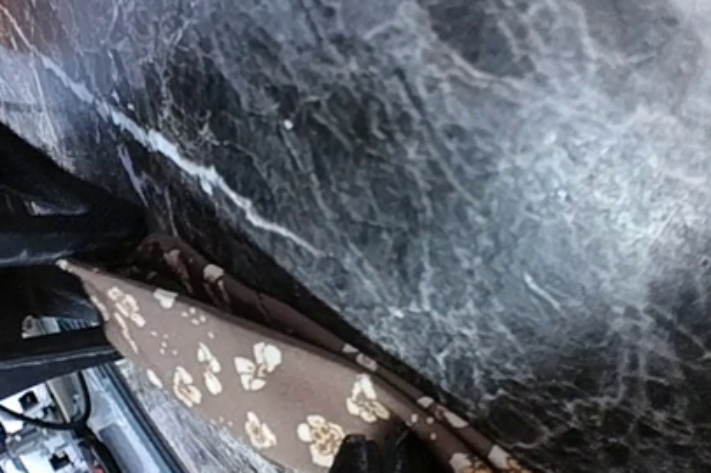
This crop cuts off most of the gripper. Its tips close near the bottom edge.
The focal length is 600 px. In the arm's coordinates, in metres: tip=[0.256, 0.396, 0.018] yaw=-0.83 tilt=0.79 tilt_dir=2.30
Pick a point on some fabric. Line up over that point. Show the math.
Fabric: pixel (228, 349)
Spot straight below the gripper: (405, 438)
Error right in the picture: about -0.034 m
Error up in the picture: about 0.007 m
Picture right, in the arm's axes = (cos(yaw), sin(yaw)) = (cos(-0.83), sin(-0.83)) = (0.675, -0.738)
Picture up, in the arm's axes = (-sin(yaw), cos(yaw)) = (0.738, 0.675)
Move = error right * picture right + error up * picture up = -0.034 * (0.675, -0.738) + 0.007 * (0.738, 0.675) = (-0.018, 0.030) m
Target = tip + move = (0.256, 0.396) + (-0.018, 0.030) = (0.238, 0.426) m
Length of the move = sqrt((-0.018)^2 + 0.030^2) = 0.035 m
Lined up before moving (within 0.02 m)? 0.035 >= 0.02, so no
